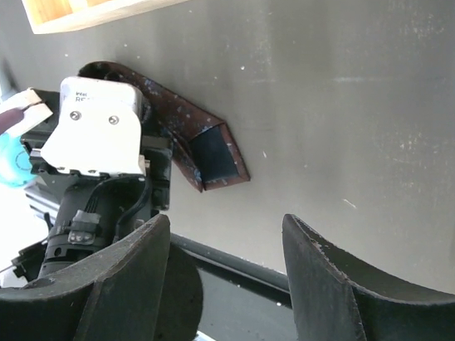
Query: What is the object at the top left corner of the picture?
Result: It is part of a light-coloured wooden item with a raised edge, cut off by the photo's border.
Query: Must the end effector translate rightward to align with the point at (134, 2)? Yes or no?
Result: No
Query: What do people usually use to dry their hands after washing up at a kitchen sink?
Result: A towel
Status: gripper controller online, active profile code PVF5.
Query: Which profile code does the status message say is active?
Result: The active profile code is PVF5.
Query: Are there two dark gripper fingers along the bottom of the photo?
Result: Yes, there are two.
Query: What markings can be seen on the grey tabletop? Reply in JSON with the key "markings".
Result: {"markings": "small pale scuffs and specks"}
